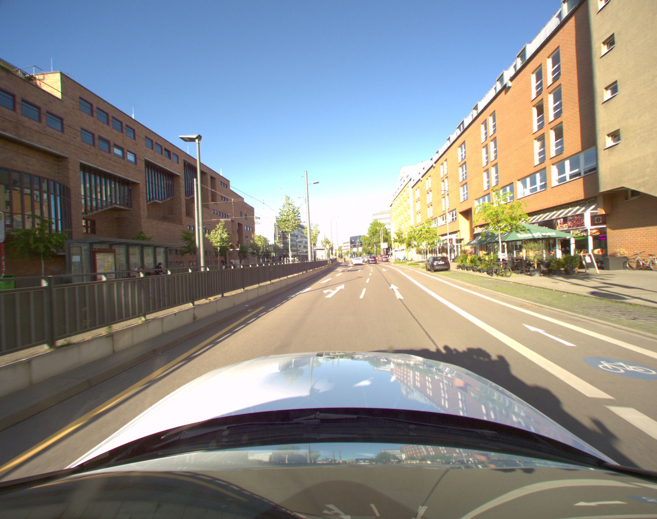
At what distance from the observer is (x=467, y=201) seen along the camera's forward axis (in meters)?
33.0

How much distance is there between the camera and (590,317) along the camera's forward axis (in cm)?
623

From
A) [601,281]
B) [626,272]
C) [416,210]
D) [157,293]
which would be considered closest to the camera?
[157,293]

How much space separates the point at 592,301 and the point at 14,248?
3578cm

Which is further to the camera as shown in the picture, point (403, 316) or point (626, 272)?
point (626, 272)

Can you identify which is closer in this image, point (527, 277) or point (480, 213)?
point (527, 277)

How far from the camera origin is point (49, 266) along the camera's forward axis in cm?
2391

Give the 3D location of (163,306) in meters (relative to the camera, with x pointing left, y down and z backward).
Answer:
(3.53, 0.98, -5.11)

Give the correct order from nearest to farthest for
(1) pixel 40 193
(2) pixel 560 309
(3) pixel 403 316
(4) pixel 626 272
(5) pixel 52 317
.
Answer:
(5) pixel 52 317
(3) pixel 403 316
(2) pixel 560 309
(4) pixel 626 272
(1) pixel 40 193

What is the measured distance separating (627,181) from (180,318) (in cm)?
2199

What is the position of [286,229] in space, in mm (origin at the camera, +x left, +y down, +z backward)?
(3476, -2146, -18463)

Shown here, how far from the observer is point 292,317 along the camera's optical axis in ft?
23.1

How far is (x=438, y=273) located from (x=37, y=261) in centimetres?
3737

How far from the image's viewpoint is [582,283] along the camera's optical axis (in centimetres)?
1089

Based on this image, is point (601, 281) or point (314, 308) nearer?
point (314, 308)

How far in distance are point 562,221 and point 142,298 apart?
24.6 meters

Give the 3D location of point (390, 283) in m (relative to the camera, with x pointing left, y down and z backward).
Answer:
(-3.57, 1.58, -15.19)

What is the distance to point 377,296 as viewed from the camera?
10.4 meters

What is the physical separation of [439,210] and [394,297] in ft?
125

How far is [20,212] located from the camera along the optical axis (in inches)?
955

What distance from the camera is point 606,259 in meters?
15.2

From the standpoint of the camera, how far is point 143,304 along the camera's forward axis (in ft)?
15.3

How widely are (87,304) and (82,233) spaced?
106ft
